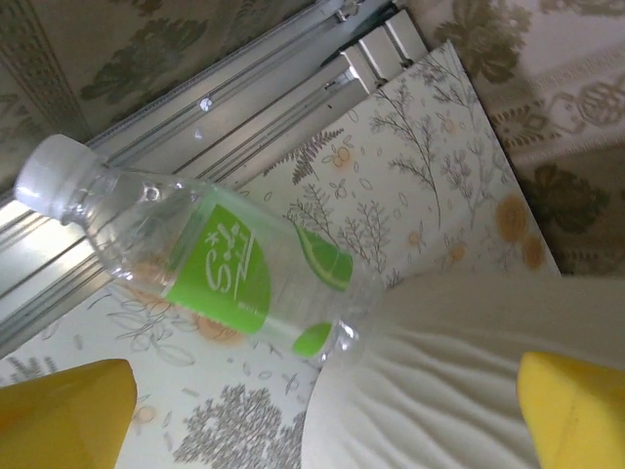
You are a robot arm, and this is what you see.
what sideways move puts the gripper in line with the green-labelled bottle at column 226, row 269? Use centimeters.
3.8 cm to the left
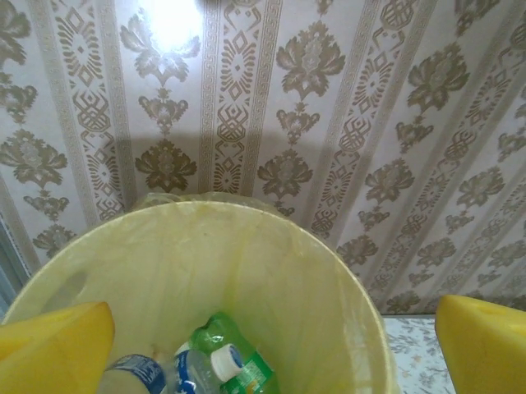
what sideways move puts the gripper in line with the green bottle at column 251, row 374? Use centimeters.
1.8 cm to the left
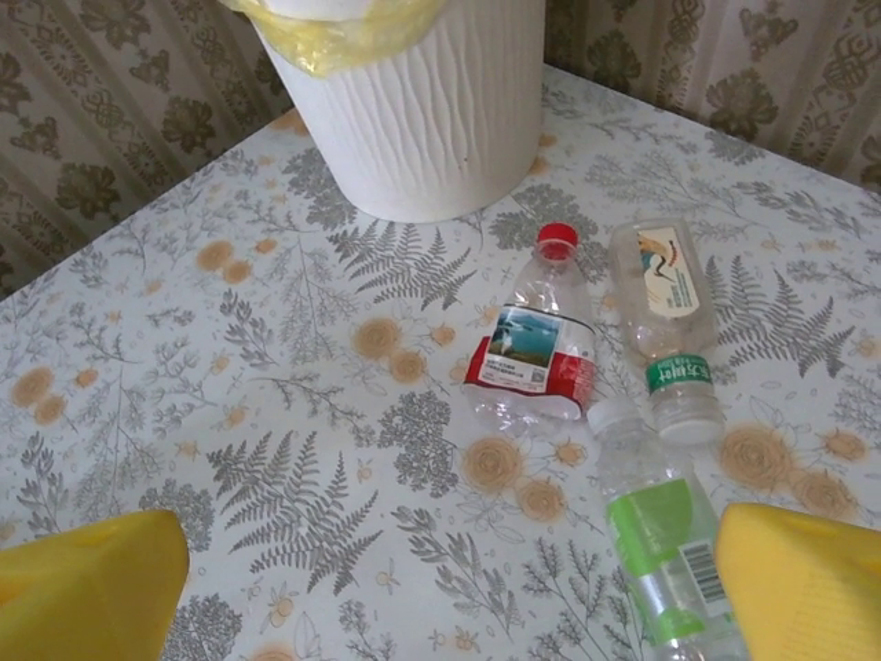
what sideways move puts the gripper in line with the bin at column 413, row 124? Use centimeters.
2.2 cm to the left
